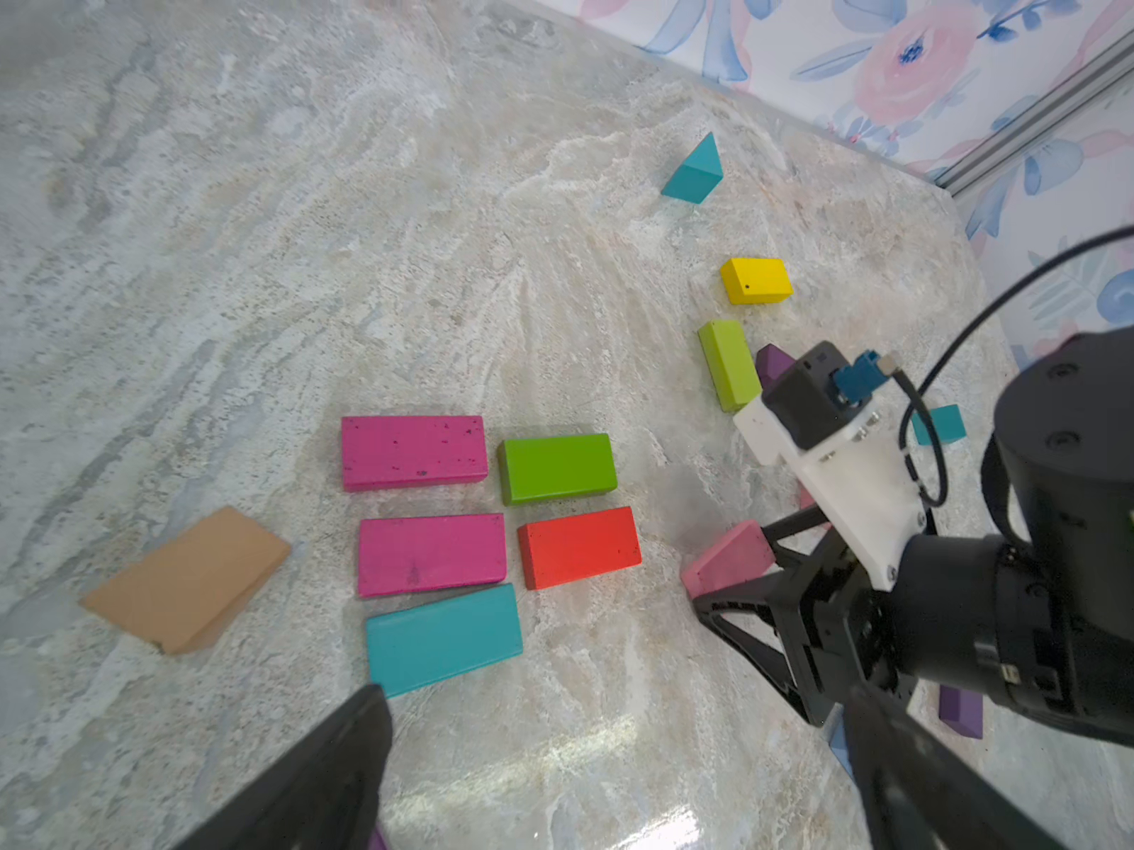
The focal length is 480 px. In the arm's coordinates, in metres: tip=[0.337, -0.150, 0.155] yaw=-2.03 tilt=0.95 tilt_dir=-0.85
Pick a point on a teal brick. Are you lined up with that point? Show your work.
Teal brick: at (441, 639)
Spot straight below the gripper: (477, 669)
Error right in the image ≈ -0.016 m
Error up in the image ≈ 0.011 m
Image right, in the arm's axes = (cos(yaw), sin(yaw)) = (cos(-2.03), sin(-2.03)) = (-0.443, -0.896)
Image up, in the arm's axes = (-sin(yaw), cos(yaw)) = (0.896, -0.443)
Move = error right · image right + error up · image up = -0.016 · (-0.443, -0.896) + 0.011 · (0.896, -0.443) = (0.017, 0.009) m
Goal = tip + move = (0.337, -0.150) + (0.017, 0.009) = (0.354, -0.141) m
Distance to move = √(0.017² + 0.009²) = 0.019 m
Lined up (within 0.02 m)? 0.019 < 0.02, so yes
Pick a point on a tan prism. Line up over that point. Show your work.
Tan prism: at (186, 581)
Spot straight below the gripper: (477, 669)
Error right in the image ≈ -0.101 m
Error up in the image ≈ 0.028 m
Image right, in the arm's axes = (cos(yaw), sin(yaw)) = (cos(-2.03), sin(-2.03)) = (-0.443, -0.896)
Image up, in the arm's axes = (-sin(yaw), cos(yaw)) = (0.896, -0.443)
Move = error right · image right + error up · image up = -0.101 · (-0.443, -0.896) + 0.028 · (0.896, -0.443) = (0.070, 0.078) m
Goal = tip + move = (0.337, -0.150) + (0.070, 0.078) = (0.407, -0.072) m
Distance to move = √(0.070² + 0.078²) = 0.105 m
Lined up to begin with (within 0.02 m)? 0.105 ≥ 0.02, so no
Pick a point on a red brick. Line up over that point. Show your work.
Red brick: at (578, 545)
Spot straight below the gripper: (477, 669)
Error right in the image ≈ 0.044 m
Error up in the image ≈ 0.052 m
Image right, in the arm's axes = (cos(yaw), sin(yaw)) = (cos(-2.03), sin(-2.03)) = (-0.443, -0.896)
Image up, in the arm's axes = (-sin(yaw), cos(yaw)) = (0.896, -0.443)
Move = error right · image right + error up · image up = 0.044 · (-0.443, -0.896) + 0.052 · (0.896, -0.443) = (0.027, -0.062) m
Goal = tip + move = (0.337, -0.150) + (0.027, -0.062) = (0.364, -0.212) m
Distance to move = √(0.027² + (-0.062)²) = 0.068 m
Lined up to begin with (within 0.02 m)? 0.068 ≥ 0.02, so no
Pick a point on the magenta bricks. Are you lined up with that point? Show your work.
Magenta bricks: at (412, 452)
Spot straight below the gripper: (477, 669)
Error right in the image ≈ -0.038 m
Error up in the image ≈ 0.084 m
Image right, in the arm's axes = (cos(yaw), sin(yaw)) = (cos(-2.03), sin(-2.03)) = (-0.443, -0.896)
Image up, in the arm's axes = (-sin(yaw), cos(yaw)) = (0.896, -0.443)
Move = error right · image right + error up · image up = -0.038 · (-0.443, -0.896) + 0.084 · (0.896, -0.443) = (0.092, -0.003) m
Goal = tip + move = (0.337, -0.150) + (0.092, -0.003) = (0.429, -0.153) m
Distance to move = √(0.092² + (-0.003)²) = 0.092 m
Lined up (within 0.02 m)? 0.092 ≥ 0.02, so no
